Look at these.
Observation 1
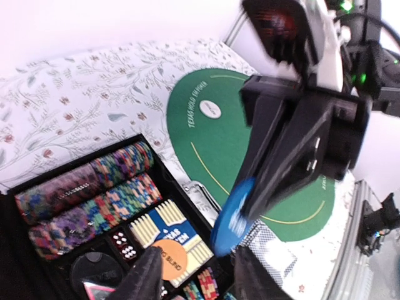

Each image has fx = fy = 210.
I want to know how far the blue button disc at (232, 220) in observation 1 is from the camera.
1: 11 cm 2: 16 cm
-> 1
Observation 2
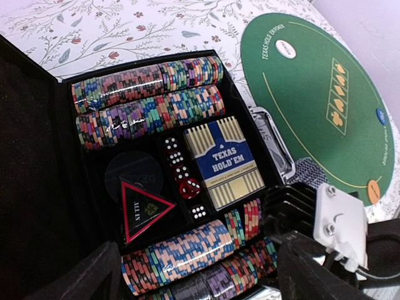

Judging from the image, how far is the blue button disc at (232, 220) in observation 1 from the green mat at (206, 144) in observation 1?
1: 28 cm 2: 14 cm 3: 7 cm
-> 1
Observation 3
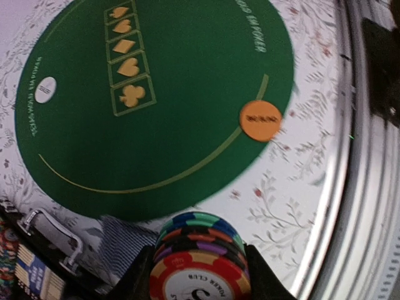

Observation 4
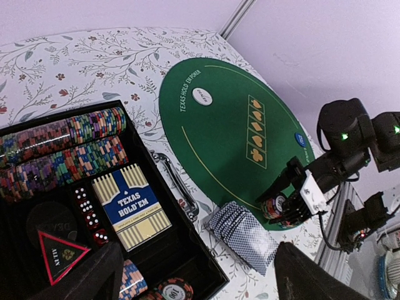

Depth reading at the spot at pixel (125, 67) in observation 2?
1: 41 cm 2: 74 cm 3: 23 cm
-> 3
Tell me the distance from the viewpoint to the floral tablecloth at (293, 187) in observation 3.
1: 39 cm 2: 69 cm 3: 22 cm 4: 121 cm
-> 3
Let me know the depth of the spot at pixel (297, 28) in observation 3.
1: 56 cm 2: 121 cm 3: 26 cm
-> 3
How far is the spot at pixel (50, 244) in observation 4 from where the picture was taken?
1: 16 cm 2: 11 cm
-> 1
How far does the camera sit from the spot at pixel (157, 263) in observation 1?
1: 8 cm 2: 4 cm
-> 1
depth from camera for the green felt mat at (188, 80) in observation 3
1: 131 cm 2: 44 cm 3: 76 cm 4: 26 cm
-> 4
